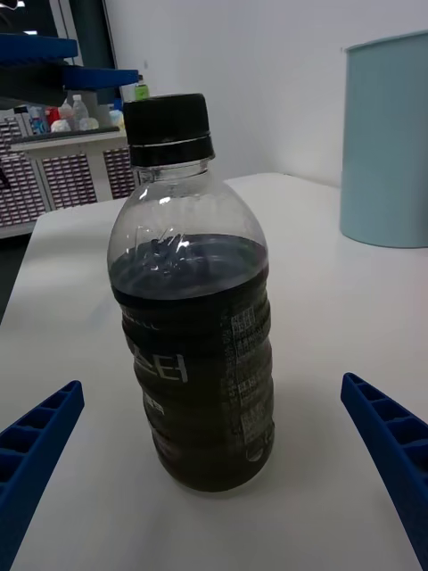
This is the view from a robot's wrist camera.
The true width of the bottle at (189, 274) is 6 centimeters.
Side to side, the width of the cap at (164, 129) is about 3 centimeters.
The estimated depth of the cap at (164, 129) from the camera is 11 centimeters.
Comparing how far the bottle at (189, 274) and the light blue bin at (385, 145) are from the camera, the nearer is the bottle.
